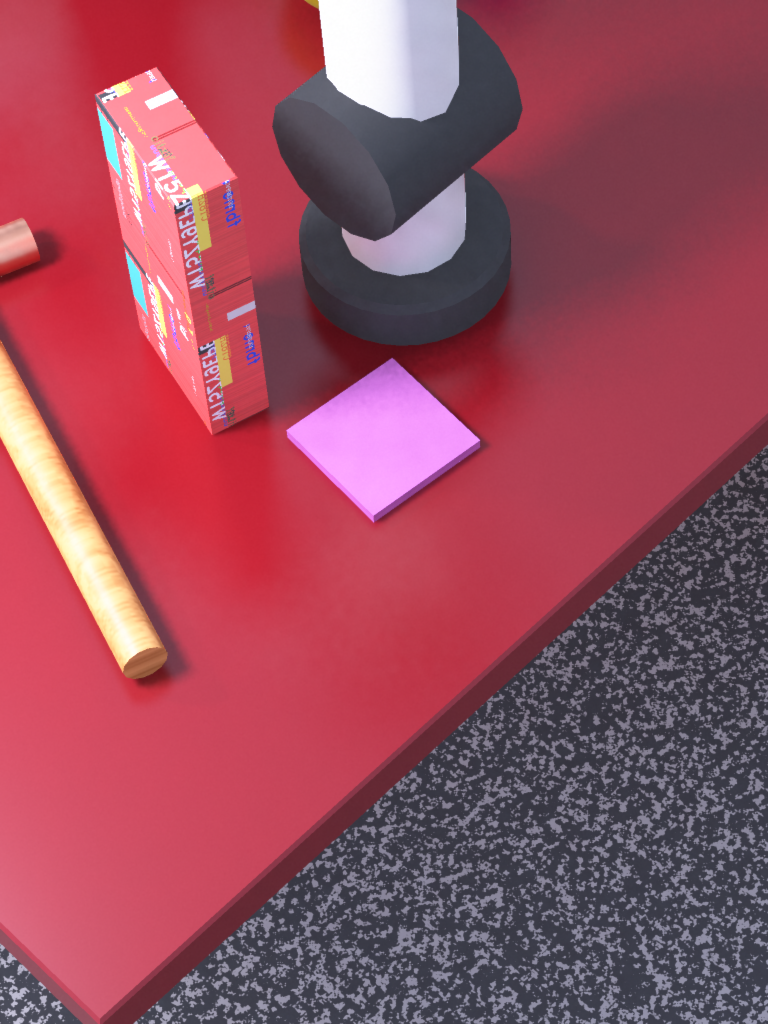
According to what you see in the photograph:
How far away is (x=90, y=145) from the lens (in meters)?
1.625

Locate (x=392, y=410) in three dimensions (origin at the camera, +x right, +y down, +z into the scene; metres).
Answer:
(0.005, -0.055, 1.497)

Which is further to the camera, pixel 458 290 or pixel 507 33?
pixel 507 33

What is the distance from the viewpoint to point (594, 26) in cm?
165.9

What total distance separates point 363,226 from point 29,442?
0.213 metres

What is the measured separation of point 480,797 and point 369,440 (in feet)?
2.357

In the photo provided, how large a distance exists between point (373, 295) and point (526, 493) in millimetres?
141

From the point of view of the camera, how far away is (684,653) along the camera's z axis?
2.215 meters

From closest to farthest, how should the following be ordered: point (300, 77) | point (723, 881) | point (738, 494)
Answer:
point (300, 77), point (723, 881), point (738, 494)

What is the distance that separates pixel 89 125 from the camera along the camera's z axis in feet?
5.360

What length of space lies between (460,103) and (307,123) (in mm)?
80

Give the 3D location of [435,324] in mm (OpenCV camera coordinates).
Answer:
(28, -103, 1513)

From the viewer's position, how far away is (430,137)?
141.8 centimetres

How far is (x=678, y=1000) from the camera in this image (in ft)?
6.715

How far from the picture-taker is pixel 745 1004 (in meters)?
2.042

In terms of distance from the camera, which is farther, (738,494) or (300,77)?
(738,494)

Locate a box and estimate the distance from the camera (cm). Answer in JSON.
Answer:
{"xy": [185, 248], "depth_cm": 137.1}

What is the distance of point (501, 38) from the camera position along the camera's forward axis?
1.657 meters
